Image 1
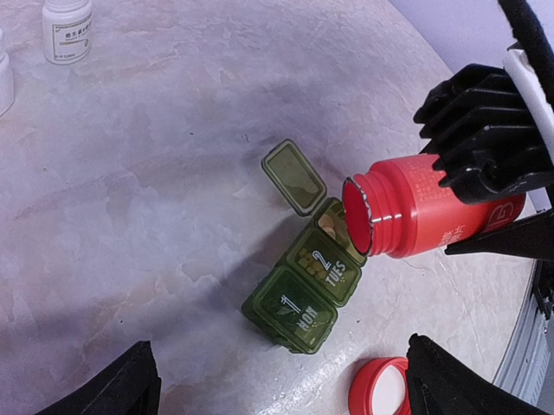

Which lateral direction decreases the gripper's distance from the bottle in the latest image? left
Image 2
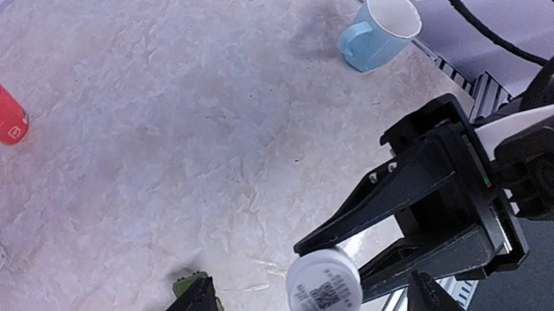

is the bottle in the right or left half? left
